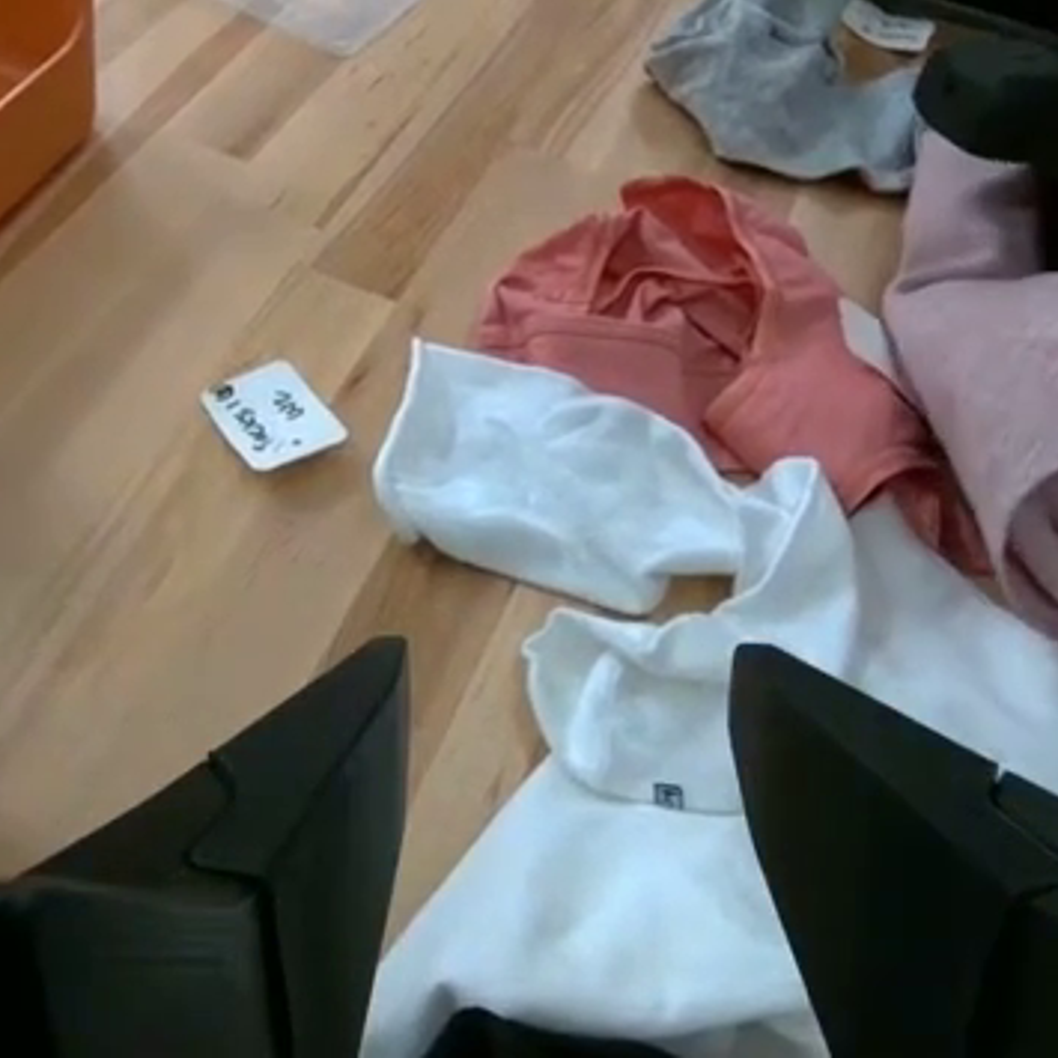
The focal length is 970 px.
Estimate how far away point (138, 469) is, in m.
0.330
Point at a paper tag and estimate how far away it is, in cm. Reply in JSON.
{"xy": [278, 427], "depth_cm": 34.2}
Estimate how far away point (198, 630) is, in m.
0.302
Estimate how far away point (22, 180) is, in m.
0.376
